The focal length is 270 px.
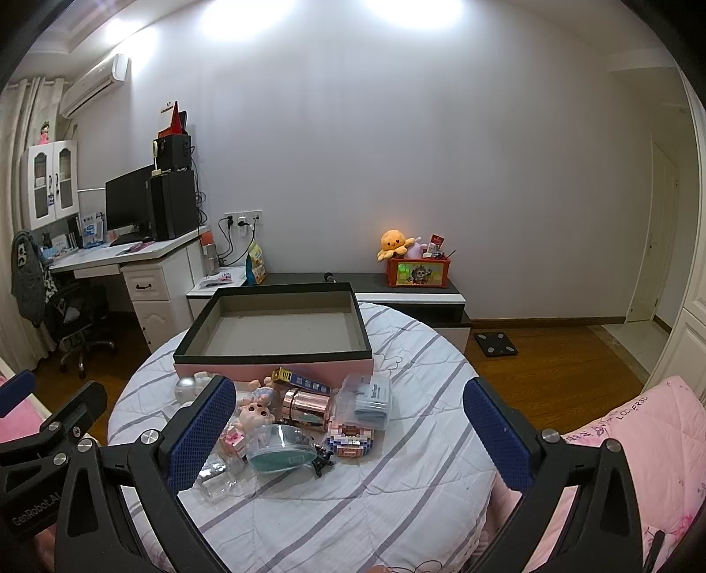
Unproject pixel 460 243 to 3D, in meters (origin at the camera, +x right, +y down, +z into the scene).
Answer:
(0.691, -0.369, 1.552)

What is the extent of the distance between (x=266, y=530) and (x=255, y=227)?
1.570 metres

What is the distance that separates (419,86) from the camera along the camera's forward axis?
113.5 cm

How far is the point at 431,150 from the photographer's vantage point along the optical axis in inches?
51.77

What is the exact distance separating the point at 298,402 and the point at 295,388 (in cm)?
2.3

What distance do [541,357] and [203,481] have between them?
191.9 centimetres

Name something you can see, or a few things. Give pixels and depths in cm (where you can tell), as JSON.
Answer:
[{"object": "round striped worktop", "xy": [353, 498], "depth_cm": 21.4}, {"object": "clear lidded tub", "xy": [280, 448]}, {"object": "shiny can", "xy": [307, 403], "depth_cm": 29.1}, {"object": "open pink box", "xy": [276, 335], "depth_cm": 46.7}]

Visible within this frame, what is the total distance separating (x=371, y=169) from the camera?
4.518 feet

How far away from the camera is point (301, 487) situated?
224 millimetres

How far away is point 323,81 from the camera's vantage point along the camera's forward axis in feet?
3.718

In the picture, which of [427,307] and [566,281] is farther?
[566,281]

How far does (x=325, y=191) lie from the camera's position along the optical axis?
1.435 m

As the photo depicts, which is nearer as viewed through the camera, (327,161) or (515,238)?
(327,161)

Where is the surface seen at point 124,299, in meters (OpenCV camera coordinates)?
(-1.894, -0.033, 1.738)

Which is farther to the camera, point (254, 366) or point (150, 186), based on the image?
point (150, 186)

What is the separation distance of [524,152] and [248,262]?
6.001ft

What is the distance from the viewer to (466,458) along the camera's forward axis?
0.247m

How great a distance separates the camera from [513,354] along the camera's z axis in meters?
1.506
